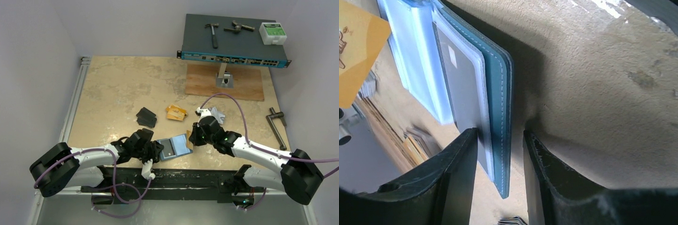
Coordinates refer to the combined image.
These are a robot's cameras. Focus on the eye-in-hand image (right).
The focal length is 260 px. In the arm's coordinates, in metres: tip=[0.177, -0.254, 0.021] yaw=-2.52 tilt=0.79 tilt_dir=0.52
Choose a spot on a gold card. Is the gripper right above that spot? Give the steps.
Gold card: pixel (360, 41)
Spot straight below the gripper: (499, 134)
Offset right in the image ~ -0.128 m
Offset up in the image ~ 0.013 m
Image right, in the arm's axes = (cos(yaw), sin(yaw)) = (cos(-2.52), sin(-2.52)) = (-0.813, -0.582)
Image up, in the arm's axes = (-sin(yaw), cos(yaw)) = (0.582, -0.813)
Move = offset right * image right + offset up * image up = -0.128 * (-0.813, -0.582) + 0.013 * (0.582, -0.813) = (0.112, 0.064) m
Target = tip + move = (0.177, -0.254) + (0.112, 0.064) = (0.289, -0.190) m
Length of the move = sqrt(0.112**2 + 0.064**2) = 0.129 m
Lined up (within 0.02 m)? 0.129 >= 0.02, so no
